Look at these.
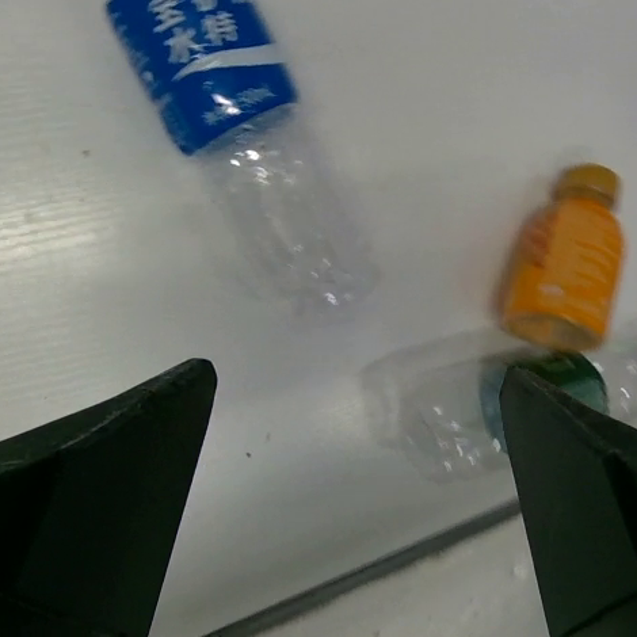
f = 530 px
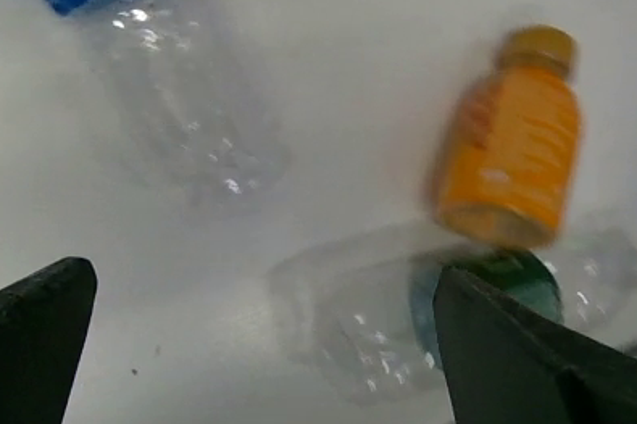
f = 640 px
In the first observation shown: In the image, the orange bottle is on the right.
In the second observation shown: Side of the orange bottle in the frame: right.
